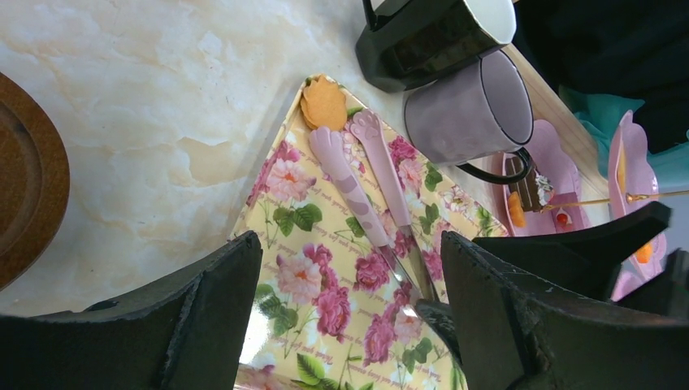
How far from the camera would you say the orange snack at (515,210) is?

408 millimetres

How far to the side of the end effector does the orange snack at (515,210) lie?

right by 193 millimetres

Distance between end-effector fingertips and the flower-patterned tray at (338,336)?

118 millimetres

